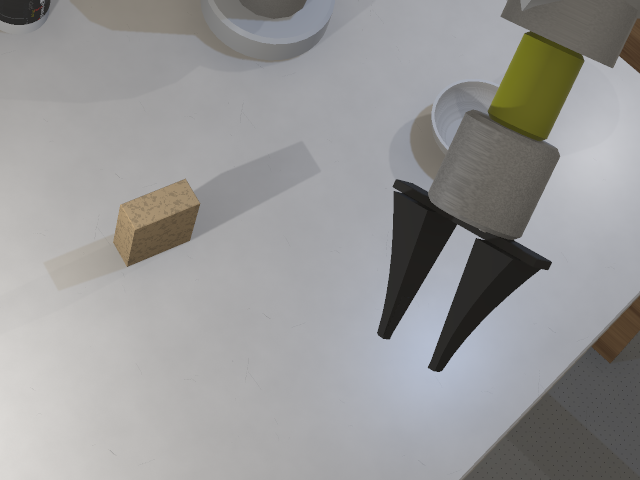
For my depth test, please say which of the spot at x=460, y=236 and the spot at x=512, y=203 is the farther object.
the spot at x=460, y=236
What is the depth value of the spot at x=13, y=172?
145cm
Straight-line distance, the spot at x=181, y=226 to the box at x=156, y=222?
4cm
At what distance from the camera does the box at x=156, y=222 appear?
138cm
